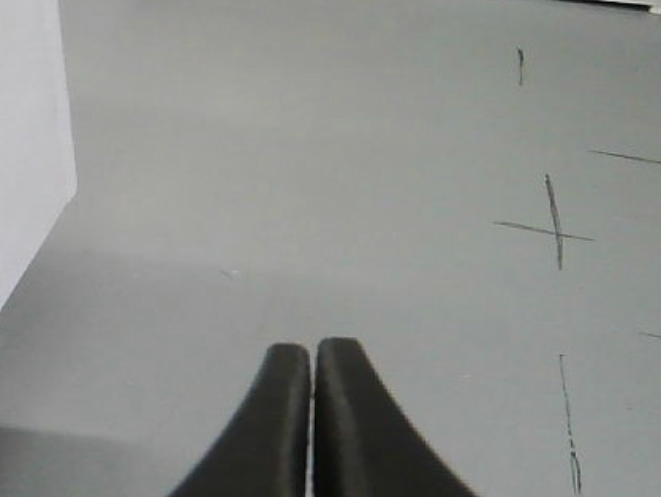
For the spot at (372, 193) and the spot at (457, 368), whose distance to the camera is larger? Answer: the spot at (372, 193)
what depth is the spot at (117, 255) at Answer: approximately 1.55 m
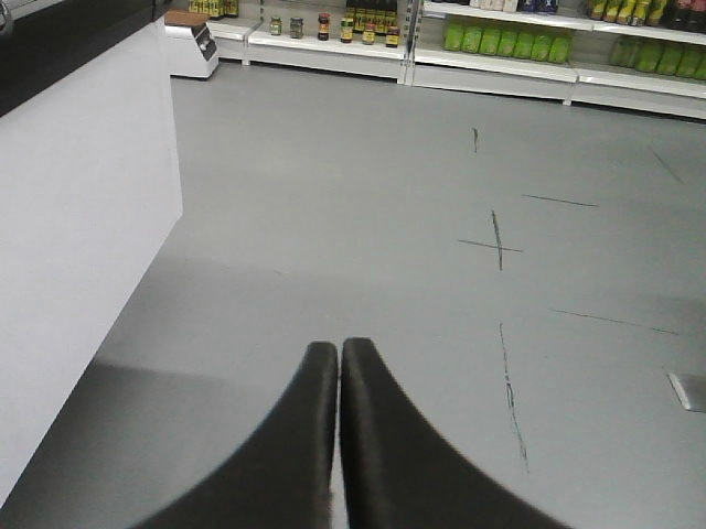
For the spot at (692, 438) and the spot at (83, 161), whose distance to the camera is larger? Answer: the spot at (692, 438)
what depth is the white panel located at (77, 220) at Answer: approximately 0.77 m
